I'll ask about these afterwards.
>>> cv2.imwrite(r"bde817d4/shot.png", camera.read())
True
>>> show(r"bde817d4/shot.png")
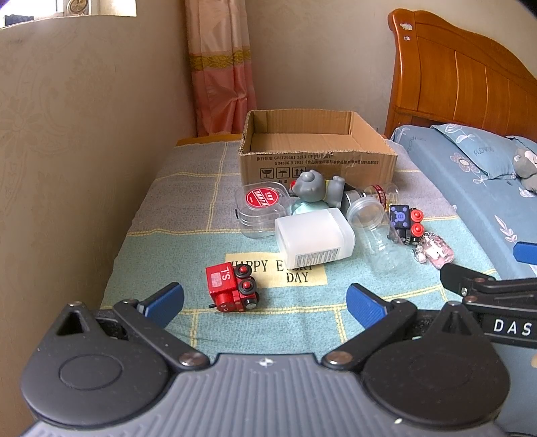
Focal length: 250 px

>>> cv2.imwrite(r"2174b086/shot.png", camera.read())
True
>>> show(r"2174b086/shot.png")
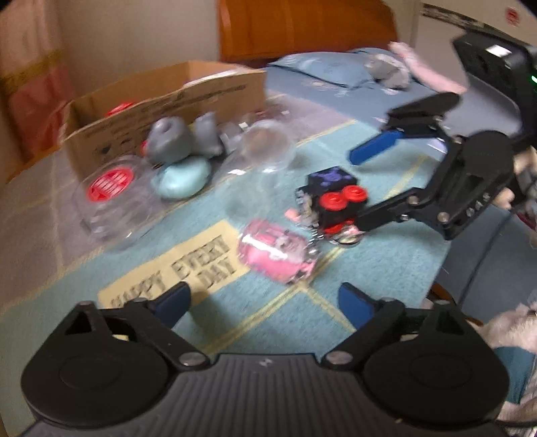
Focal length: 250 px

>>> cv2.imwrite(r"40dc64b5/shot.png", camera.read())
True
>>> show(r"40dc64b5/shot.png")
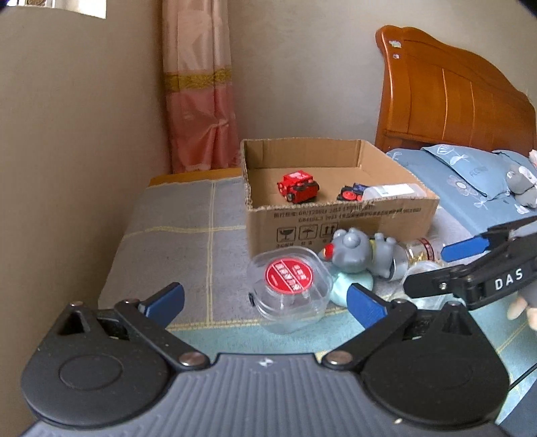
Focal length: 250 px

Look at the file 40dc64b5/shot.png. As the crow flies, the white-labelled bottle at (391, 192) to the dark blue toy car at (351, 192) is 6.8 cm.
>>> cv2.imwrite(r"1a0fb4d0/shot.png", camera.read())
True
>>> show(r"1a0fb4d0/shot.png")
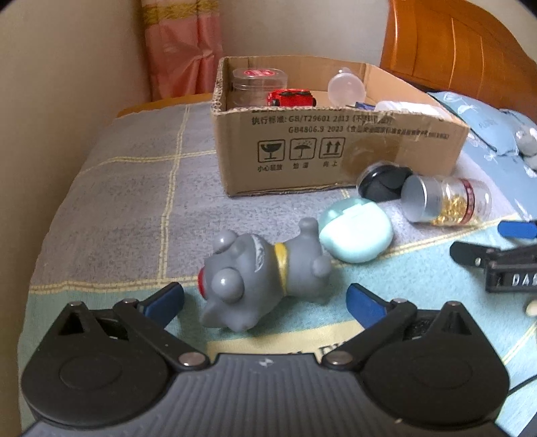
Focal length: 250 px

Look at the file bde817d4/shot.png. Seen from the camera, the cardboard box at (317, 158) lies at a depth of 35.5 cm.
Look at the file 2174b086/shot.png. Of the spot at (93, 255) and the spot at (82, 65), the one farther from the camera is the spot at (82, 65).
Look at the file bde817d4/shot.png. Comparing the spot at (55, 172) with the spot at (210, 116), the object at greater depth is the spot at (210, 116).
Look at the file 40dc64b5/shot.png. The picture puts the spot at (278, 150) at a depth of 46.0 cm.
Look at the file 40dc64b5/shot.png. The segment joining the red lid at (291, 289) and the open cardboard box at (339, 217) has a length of 9.9 cm.
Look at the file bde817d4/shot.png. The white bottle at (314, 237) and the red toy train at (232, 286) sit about 10.5 cm from each other.
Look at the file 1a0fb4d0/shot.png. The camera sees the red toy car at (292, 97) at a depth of 25.6 cm.
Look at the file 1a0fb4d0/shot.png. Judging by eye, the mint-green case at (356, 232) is 16.2 cm from the camera.
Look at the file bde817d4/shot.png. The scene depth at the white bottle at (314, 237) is 27.9 cm.
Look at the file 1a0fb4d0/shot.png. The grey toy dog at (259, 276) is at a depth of 11.5 cm.
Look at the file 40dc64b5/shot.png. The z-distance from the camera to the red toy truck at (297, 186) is 34.4 cm.
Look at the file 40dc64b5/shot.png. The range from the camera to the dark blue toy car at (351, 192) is 33.9 cm.
